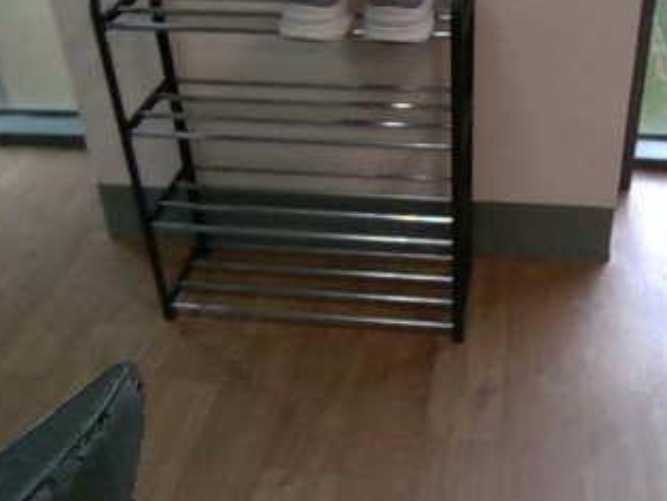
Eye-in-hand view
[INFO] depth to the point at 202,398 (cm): 121
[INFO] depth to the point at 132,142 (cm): 129
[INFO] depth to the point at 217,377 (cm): 124
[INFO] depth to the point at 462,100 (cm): 108
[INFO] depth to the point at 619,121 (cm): 118
